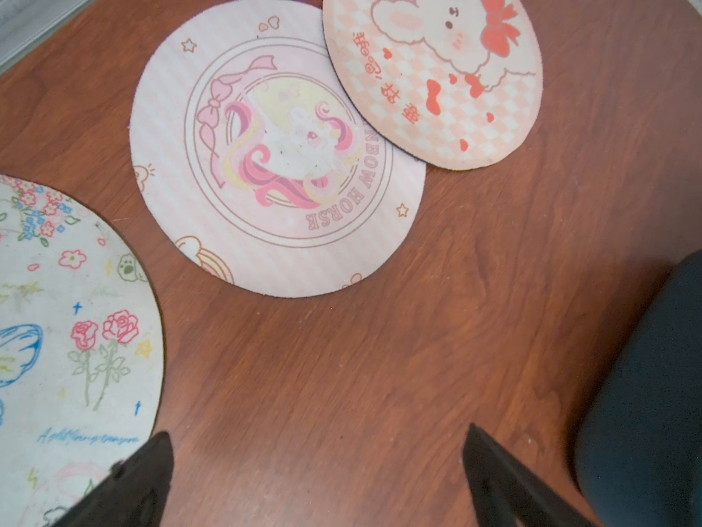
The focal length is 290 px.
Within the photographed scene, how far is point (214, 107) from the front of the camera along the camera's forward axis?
0.17 m

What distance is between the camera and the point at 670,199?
10.77 inches

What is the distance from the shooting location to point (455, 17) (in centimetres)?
22.9

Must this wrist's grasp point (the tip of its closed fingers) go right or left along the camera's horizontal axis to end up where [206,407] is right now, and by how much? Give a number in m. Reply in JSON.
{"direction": "left", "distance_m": 0.064}

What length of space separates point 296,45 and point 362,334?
17.3 cm

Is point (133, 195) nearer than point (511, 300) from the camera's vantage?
Yes

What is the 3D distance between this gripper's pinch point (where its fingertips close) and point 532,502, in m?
0.06

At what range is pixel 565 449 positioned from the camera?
206mm

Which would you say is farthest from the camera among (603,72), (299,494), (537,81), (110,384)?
(603,72)

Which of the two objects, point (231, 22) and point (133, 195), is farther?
point (231, 22)

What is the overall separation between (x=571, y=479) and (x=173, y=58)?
345mm

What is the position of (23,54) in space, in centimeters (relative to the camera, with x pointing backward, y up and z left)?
(-14.0, 10.4, 17.2)

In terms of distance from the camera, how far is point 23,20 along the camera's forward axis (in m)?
0.14

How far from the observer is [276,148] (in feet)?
0.57

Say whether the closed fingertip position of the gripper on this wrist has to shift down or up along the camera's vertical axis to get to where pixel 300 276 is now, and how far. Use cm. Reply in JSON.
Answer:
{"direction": "up", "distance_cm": 4.6}

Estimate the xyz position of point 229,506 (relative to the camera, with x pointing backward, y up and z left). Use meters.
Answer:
(-0.139, -0.113, 0.061)

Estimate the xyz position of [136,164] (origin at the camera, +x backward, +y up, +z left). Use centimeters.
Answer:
(-14.7, 4.9, 11.4)

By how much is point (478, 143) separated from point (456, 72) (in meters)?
0.05

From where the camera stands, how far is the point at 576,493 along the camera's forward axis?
8.03 inches

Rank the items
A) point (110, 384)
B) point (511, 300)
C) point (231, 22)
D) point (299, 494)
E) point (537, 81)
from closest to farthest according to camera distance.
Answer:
point (110, 384)
point (299, 494)
point (231, 22)
point (511, 300)
point (537, 81)

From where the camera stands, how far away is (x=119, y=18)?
0.16 meters

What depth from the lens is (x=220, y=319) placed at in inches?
5.90

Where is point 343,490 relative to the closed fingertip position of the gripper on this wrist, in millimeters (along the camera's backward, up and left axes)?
(-64, -62, -5)

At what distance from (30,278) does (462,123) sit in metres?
0.27

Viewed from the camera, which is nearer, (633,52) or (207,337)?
(207,337)

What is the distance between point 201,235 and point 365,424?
5.26 inches

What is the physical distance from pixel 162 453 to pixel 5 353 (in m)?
0.11
